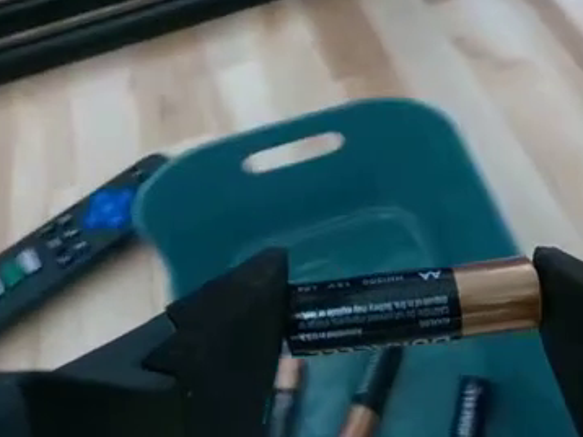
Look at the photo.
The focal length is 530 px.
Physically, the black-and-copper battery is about 4.6 centimeters in length.
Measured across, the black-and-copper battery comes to 1.3 centimeters.
